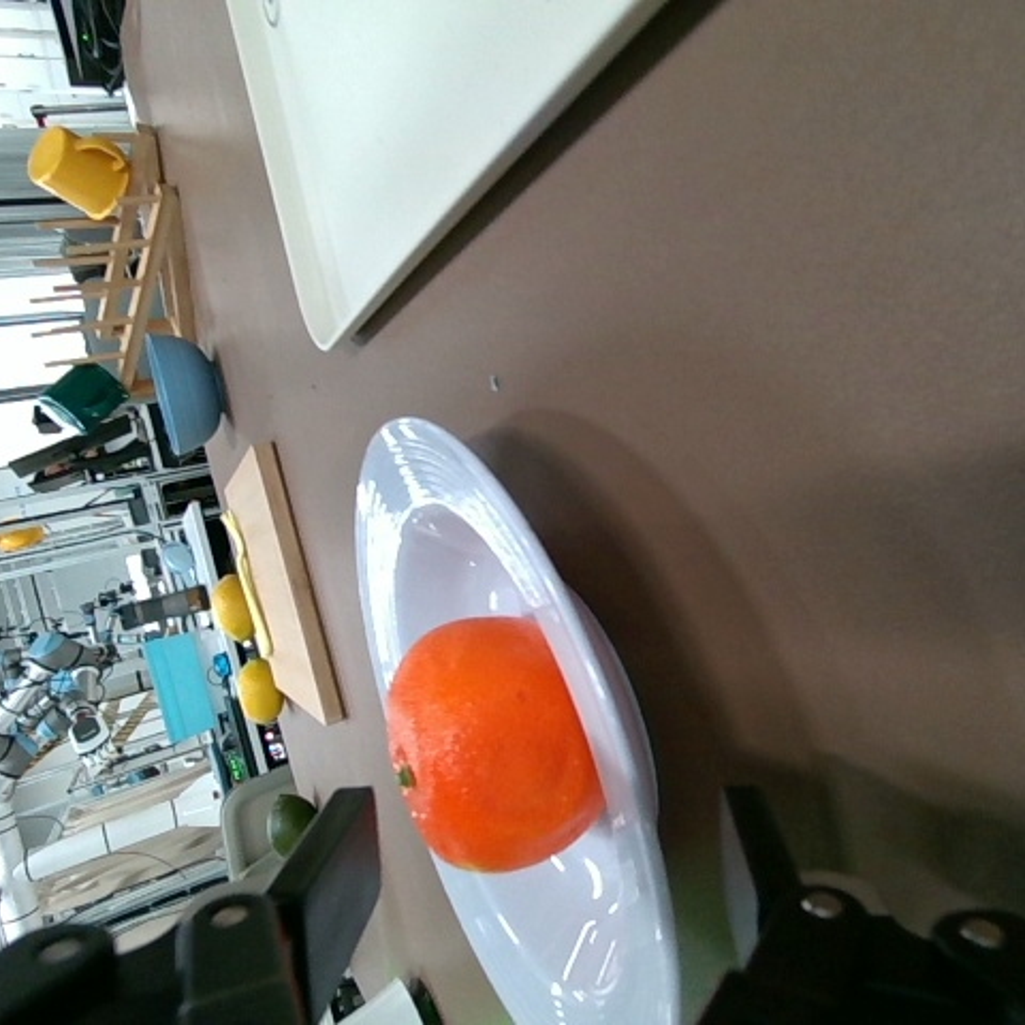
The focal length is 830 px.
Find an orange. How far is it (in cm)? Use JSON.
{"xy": [492, 757], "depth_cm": 21.7}
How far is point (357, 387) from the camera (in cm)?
41.7
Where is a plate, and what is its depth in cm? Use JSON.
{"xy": [571, 934], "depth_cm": 26.8}
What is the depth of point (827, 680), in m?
0.165
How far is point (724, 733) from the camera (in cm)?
20.1
